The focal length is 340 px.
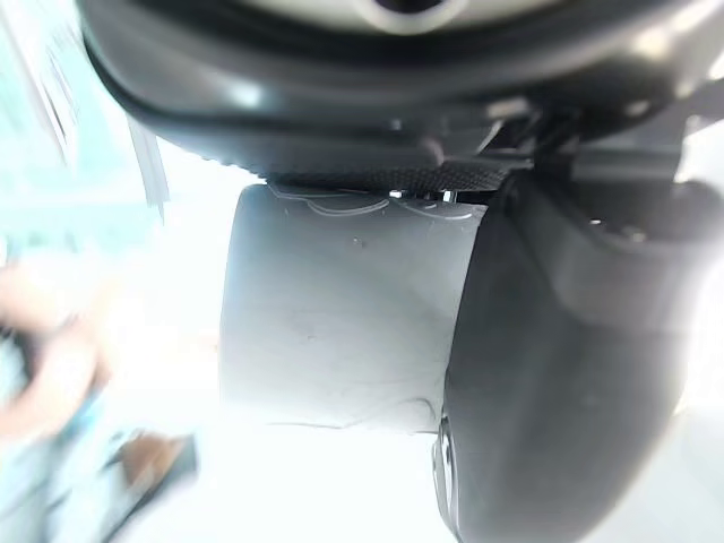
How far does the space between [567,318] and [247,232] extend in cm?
6.3

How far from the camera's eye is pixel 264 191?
0.077 metres

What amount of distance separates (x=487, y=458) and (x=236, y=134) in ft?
0.227

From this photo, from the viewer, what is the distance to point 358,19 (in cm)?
4.3

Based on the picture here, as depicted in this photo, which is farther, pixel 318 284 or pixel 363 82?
pixel 318 284

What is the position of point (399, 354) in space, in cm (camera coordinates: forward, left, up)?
(7.3, -0.5, -1.4)

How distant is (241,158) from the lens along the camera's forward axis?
0.210 feet

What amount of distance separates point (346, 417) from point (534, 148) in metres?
0.062

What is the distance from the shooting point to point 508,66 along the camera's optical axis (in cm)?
4.3

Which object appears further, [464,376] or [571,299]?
[464,376]

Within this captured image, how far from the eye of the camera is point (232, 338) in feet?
0.236

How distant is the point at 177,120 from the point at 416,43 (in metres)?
0.039

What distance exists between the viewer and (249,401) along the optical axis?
2.87 inches

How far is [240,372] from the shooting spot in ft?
0.238

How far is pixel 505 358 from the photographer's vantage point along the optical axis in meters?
0.053

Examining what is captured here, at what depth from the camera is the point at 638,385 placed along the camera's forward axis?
0.140ft

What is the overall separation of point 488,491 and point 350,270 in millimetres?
49

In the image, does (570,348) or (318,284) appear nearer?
(570,348)

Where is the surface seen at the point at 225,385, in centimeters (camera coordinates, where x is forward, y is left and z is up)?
(7.3, 3.3, -2.1)

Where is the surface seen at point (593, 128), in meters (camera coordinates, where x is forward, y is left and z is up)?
(0.048, -0.031, 0.023)

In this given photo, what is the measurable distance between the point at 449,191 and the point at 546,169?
1.29 inches
